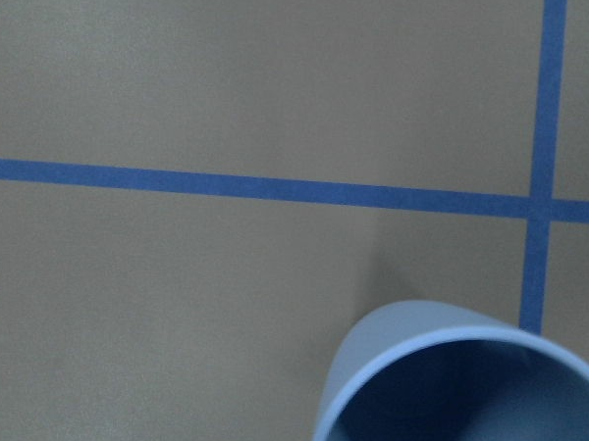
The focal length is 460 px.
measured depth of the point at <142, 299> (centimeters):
22
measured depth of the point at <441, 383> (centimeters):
20
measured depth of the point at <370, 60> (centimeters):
21
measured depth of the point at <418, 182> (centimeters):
21
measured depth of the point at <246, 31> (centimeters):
22
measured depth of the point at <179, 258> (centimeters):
22
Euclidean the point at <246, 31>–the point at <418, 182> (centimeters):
11
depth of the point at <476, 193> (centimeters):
21
